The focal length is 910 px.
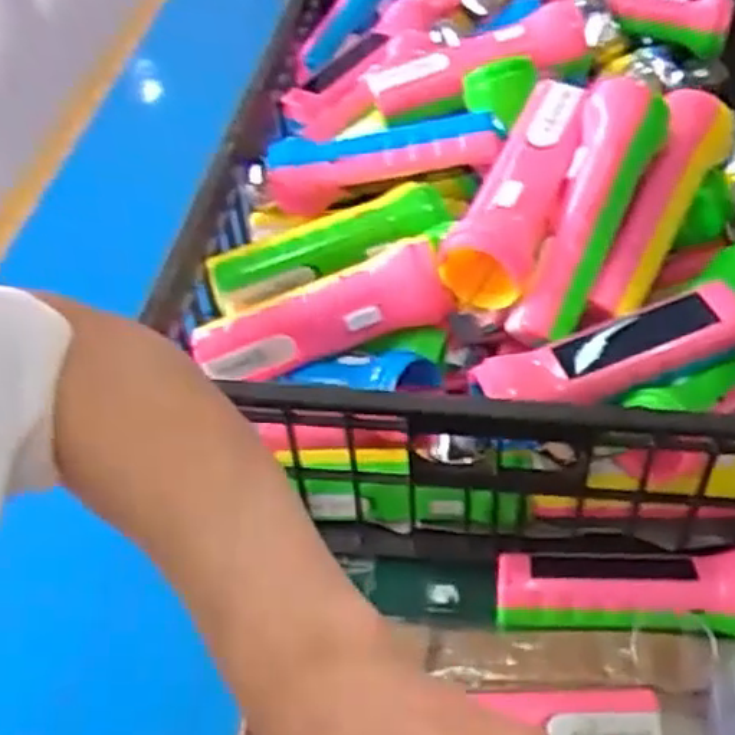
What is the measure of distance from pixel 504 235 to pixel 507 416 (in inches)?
4.56

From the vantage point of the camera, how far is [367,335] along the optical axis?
0.559 meters

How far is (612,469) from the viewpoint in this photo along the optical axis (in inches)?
19.47

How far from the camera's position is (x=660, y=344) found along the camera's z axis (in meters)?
0.487

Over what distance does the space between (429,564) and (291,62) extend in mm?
446

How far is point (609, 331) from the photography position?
1.626 feet

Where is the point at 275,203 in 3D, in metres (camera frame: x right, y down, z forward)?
(-0.063, -0.114, 0.666)

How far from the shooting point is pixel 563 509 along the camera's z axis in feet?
1.705

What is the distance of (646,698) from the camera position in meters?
0.433

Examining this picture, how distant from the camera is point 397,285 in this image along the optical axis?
544 millimetres

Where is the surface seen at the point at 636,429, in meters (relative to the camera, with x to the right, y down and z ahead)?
(0.136, 0.031, 0.446)

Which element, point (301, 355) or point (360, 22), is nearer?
point (301, 355)

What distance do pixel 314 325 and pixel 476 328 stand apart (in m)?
0.098

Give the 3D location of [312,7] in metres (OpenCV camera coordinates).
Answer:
(-0.045, -0.316, 0.846)

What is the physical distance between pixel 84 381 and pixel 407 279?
9.51 inches

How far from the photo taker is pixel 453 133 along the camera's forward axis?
0.592 meters

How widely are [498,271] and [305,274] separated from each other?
0.131 metres

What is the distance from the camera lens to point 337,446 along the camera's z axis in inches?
21.96

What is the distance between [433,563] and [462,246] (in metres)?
0.189

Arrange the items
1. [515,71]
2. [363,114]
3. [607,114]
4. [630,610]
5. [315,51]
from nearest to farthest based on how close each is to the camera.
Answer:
[630,610]
[607,114]
[515,71]
[363,114]
[315,51]

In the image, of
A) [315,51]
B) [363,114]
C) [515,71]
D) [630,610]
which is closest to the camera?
[630,610]

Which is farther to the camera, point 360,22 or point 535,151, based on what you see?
point 360,22

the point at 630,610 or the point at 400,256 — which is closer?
the point at 630,610
